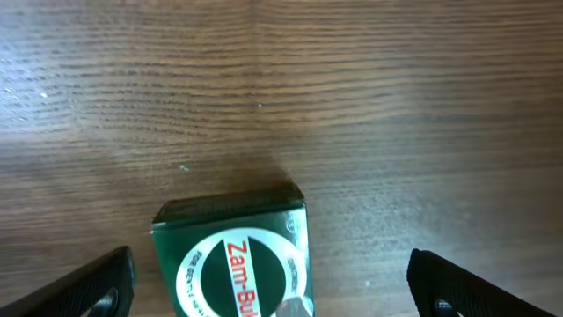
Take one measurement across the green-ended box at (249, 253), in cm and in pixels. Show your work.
Real span ≈ 6.1 cm
Edges: (159, 261), (308, 249)
Span in the image = √((308 − 159)² + (261 − 249)²) = 149 px
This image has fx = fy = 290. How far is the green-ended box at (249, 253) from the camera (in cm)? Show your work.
Distance from the camera = focal length × real span / span in the image = 290 × 6.1 / 149 = 11.9 cm
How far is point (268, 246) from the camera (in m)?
0.118
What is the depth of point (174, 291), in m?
0.119
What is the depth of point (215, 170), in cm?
13.3
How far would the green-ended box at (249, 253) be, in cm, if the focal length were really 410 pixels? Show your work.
Distance from the camera = focal length × real span / span in the image = 410 × 6.1 / 149 = 16.8 cm
